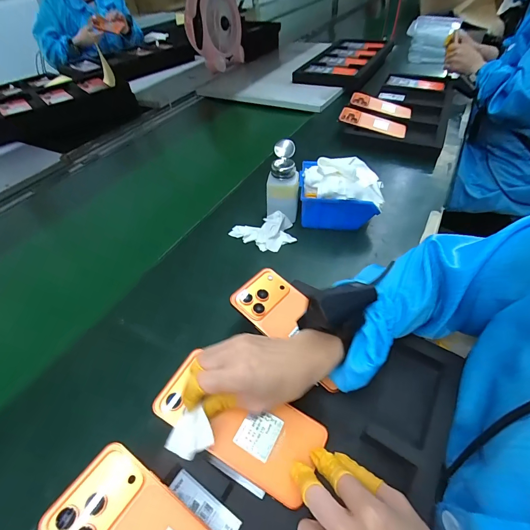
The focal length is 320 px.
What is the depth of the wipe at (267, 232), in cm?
54.4
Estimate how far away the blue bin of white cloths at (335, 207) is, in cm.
56.5
